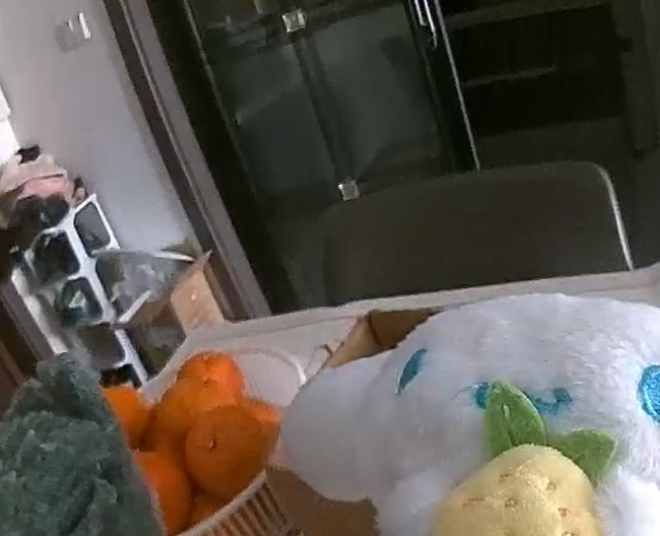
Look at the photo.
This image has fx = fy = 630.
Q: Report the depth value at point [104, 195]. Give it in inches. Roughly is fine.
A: around 75 in
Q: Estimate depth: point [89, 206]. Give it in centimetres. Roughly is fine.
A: around 186 cm
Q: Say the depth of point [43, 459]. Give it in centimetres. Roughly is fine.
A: around 15 cm
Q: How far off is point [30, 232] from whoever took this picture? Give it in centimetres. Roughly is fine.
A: around 173 cm
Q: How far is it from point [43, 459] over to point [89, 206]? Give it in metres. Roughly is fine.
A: around 1.86 m
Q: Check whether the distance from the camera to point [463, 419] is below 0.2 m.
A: yes
